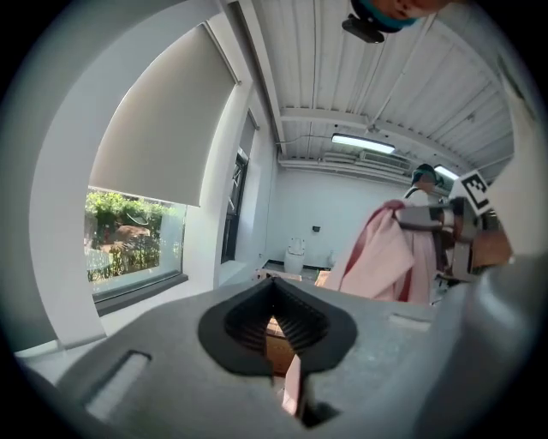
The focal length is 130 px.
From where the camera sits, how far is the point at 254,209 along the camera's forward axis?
71.98 inches

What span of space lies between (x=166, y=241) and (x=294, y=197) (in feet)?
9.31

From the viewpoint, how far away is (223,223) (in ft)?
3.38

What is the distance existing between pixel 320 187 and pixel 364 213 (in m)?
1.33

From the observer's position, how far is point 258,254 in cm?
226.0

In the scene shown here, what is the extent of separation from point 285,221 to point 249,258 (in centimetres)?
161.8

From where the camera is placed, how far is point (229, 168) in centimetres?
102.0

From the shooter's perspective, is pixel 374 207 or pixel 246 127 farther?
pixel 374 207

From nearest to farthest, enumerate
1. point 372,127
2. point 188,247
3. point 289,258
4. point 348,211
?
point 188,247 < point 372,127 < point 289,258 < point 348,211

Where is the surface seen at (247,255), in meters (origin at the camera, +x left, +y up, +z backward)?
(0.376, -0.572, -1.814)

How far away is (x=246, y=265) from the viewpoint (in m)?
1.74

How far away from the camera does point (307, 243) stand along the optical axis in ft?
10.28

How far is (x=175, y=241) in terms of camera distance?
980 mm

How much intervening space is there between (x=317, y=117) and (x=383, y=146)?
1223 millimetres

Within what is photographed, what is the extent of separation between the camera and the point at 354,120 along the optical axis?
1501mm

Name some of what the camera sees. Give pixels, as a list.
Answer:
- cloth (376, 261)

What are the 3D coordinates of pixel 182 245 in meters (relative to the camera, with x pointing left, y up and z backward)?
(0.826, -0.264, -1.019)

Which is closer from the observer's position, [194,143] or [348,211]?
[194,143]
